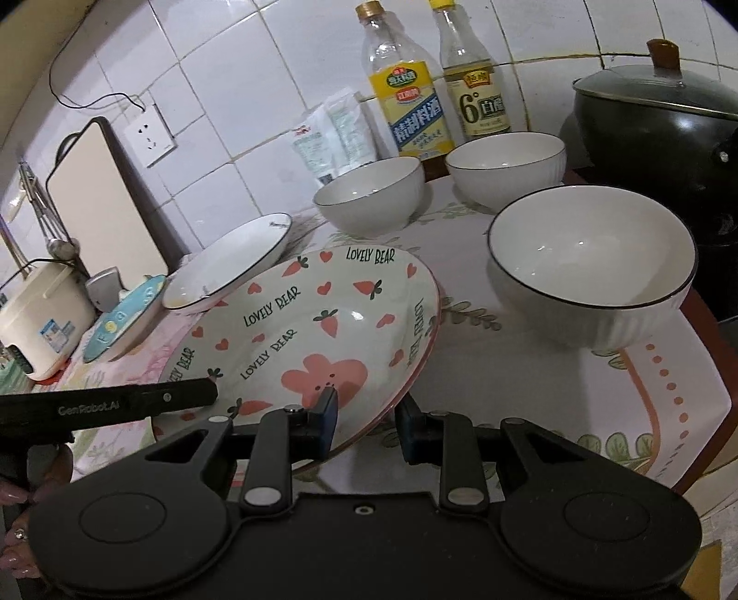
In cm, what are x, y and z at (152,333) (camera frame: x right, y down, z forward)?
(-30.1, 1.9, 42.6)

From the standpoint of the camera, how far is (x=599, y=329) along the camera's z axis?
0.118m

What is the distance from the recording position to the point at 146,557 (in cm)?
3.5

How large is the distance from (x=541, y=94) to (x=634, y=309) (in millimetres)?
442

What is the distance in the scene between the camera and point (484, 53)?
30.7 centimetres

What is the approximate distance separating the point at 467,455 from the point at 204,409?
0.580 ft

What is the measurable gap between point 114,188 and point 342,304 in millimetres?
572

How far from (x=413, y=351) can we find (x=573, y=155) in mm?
479

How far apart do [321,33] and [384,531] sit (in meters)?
0.526

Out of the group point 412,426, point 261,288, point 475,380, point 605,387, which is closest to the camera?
point 412,426

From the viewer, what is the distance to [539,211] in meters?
0.190

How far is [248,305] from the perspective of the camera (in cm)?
24.5

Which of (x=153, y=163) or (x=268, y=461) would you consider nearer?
(x=268, y=461)

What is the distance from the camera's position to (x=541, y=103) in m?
0.376

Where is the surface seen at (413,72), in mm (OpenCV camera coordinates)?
(62, -299, 335)

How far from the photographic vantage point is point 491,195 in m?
0.273

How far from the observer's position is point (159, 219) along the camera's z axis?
567mm

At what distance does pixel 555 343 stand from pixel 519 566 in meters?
0.165

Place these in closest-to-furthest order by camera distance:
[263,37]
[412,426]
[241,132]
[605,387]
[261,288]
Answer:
[412,426] < [605,387] < [261,288] < [263,37] < [241,132]

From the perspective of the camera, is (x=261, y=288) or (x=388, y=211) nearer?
(x=261, y=288)

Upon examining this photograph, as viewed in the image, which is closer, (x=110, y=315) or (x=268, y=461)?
(x=268, y=461)

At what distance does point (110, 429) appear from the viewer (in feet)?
0.951

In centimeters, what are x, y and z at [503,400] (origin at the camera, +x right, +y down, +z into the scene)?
(7.3, 4.2, 16.5)
